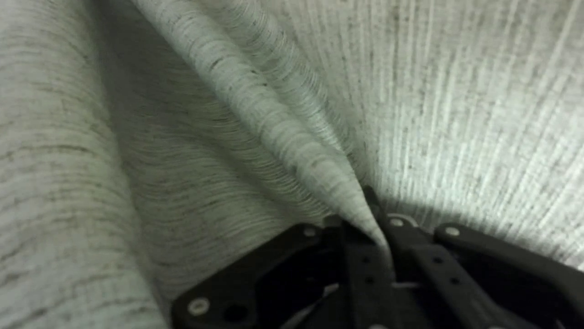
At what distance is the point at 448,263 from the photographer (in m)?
0.10

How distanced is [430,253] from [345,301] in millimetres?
32

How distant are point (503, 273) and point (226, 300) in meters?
0.08

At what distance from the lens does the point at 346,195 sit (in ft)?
0.40

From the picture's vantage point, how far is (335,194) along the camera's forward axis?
12.3 centimetres

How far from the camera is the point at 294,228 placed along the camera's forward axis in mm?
122

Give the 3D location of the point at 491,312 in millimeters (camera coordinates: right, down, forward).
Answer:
(44, 33, 74)

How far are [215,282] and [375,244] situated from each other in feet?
0.17

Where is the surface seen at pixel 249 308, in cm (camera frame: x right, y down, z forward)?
(-1.2, 3.7, 8.8)

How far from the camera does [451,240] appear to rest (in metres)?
0.12

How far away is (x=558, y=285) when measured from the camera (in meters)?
0.09

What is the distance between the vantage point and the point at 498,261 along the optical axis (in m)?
0.10

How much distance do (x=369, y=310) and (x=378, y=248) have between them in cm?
3.1

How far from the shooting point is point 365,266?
0.10 meters

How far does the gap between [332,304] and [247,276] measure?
0.083 ft

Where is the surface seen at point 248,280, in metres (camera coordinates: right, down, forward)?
(-0.013, 0.033, 0.096)

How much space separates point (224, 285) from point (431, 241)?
0.239 ft

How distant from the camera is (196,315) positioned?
0.08 meters
